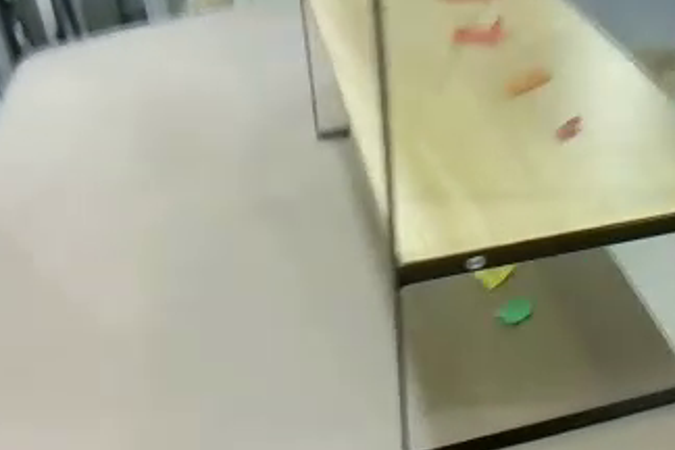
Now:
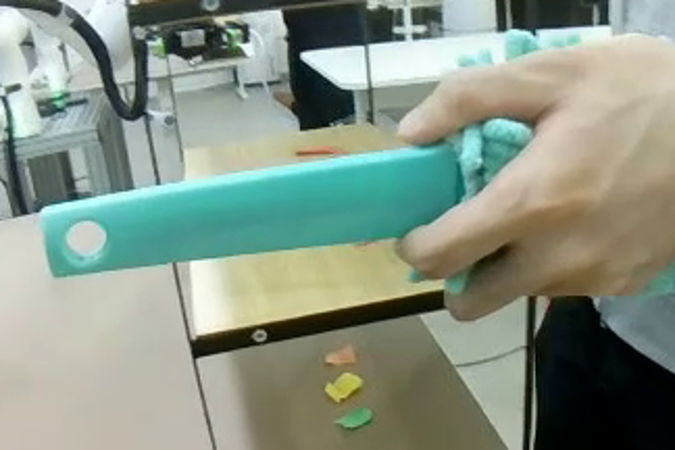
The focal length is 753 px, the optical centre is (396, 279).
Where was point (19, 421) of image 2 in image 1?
[121, 304]
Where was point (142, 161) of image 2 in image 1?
out of view
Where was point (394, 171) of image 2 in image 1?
moved
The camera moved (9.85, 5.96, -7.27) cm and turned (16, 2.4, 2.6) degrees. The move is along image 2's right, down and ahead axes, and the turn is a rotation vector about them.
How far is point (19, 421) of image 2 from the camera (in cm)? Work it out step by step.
Match in image 1: (121, 304)
Lens distortion: too large to triangulate
Depth by eye: about 61.2 cm
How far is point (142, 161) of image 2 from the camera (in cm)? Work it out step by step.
Match in image 1: out of view, so can't triangulate
Depth by eye: about 315.4 cm
